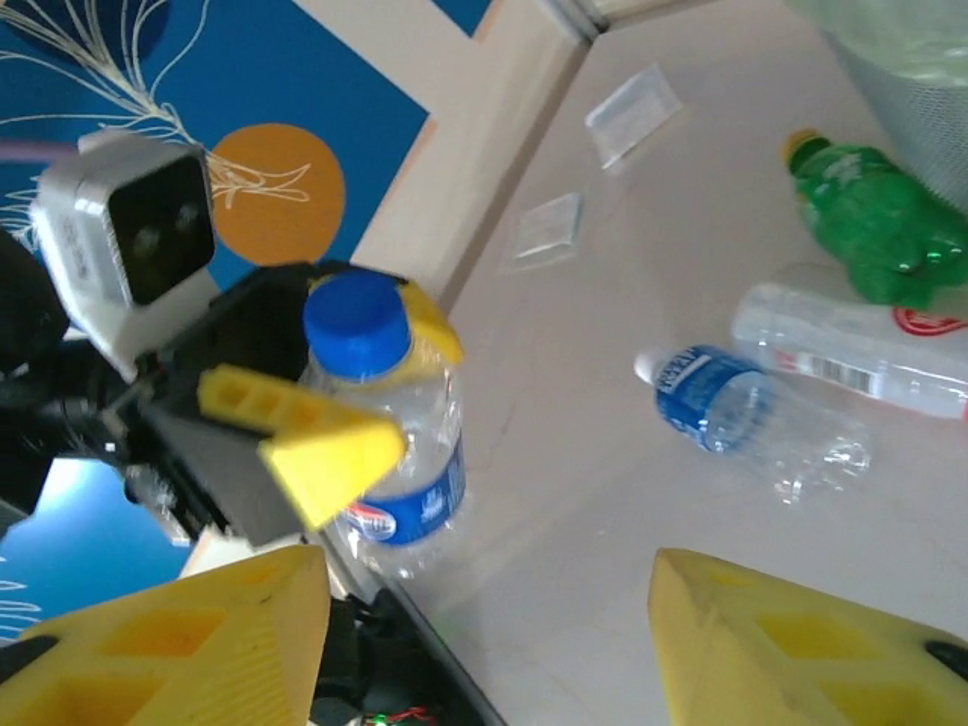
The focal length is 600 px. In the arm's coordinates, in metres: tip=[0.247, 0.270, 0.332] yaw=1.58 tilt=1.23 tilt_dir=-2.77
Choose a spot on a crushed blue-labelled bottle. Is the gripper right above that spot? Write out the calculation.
Crushed blue-labelled bottle: at (726, 400)
Going straight down, the gripper lands at: (962, 719)
Error right in the image ≈ -0.047 m
Error up in the image ≈ 0.169 m
Image right, in the arm's axes = (cos(yaw), sin(yaw)) = (cos(1.58), sin(1.58)) = (-0.009, 1.000)
Image up, in the arm's axes = (-sin(yaw), cos(yaw)) = (-1.000, -0.009)
Move = error right * image right + error up * image up = -0.047 * (-0.009, 1.000) + 0.169 * (-1.000, -0.009) = (-0.169, -0.049) m
Goal = tip + move = (0.247, 0.270) + (-0.169, -0.049) = (0.078, 0.221) m
Length of the move = sqrt((-0.169)^2 + (-0.049)^2) = 0.176 m
Lined up (within 0.02 m)? 0.176 >= 0.02, so no
